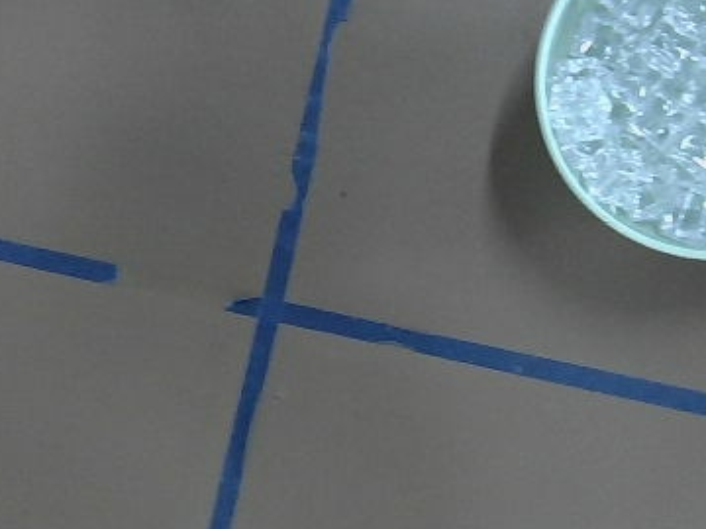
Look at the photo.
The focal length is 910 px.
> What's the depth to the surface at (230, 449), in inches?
16 in, roughly.
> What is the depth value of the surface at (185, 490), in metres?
0.41 m or so.
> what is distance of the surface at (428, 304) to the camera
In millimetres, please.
Estimated at 401 mm.
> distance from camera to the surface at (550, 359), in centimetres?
The surface at (550, 359) sits about 40 cm away.
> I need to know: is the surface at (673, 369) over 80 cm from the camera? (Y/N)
N
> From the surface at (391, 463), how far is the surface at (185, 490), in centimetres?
Close to 9 cm.
